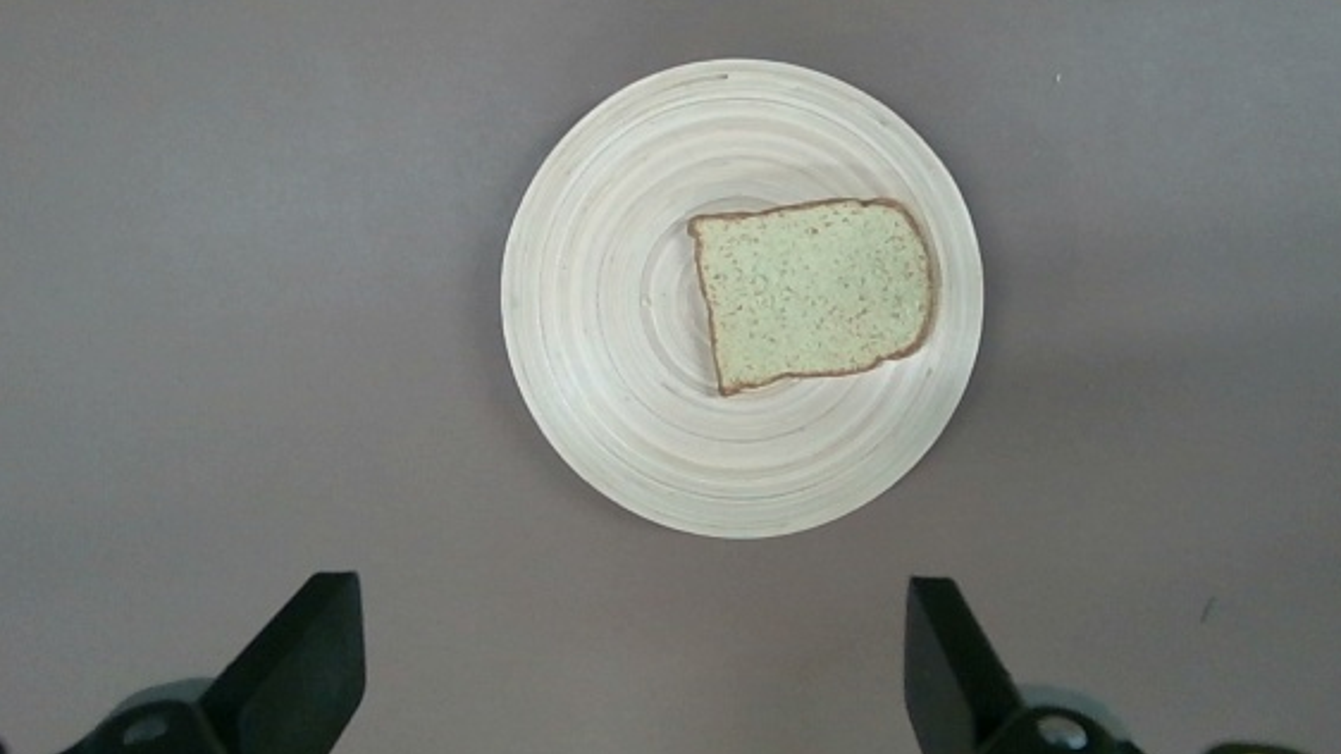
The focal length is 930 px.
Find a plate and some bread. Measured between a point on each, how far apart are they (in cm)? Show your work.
Plate: pixel (607, 342), depth ≈ 60.8 cm
Bread: pixel (819, 289), depth ≈ 58.5 cm
Difference across the image ≈ 14.0 cm
Depth difference = 60.8 - 58.5 = 2.3 cm
Total distance = sqrt(difference across the image^2 + depth difference^2) = sqrt(14.0^2 + 2.3^2) = 14.2 cm
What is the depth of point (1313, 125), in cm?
60.9
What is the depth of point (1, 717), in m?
0.642
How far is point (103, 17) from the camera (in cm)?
60.8
